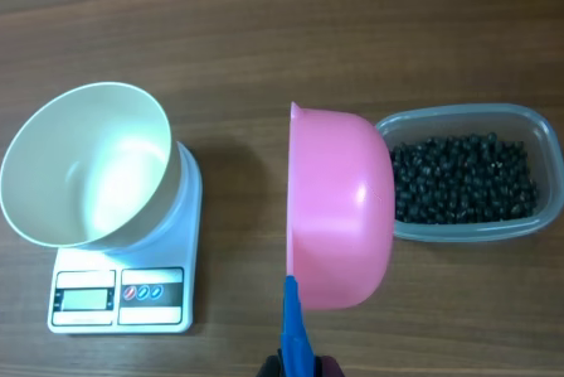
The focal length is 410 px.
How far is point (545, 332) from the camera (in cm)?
35.2
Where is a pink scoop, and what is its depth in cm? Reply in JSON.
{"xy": [340, 203], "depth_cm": 11.2}
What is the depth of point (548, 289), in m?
0.363
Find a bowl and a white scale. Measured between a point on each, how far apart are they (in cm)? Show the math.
Bowl: pixel (88, 178), depth ≈ 43.3 cm
White scale: pixel (122, 290), depth ≈ 40.4 cm
Gap across the image ≈ 12.5 cm
Depth gap = 43.3 − 40.4 = 2.9 cm
Distance = √(gap across the image² + depth gap²) = √(12.5² + 2.9²) = 12.8 cm
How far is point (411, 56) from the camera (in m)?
0.471
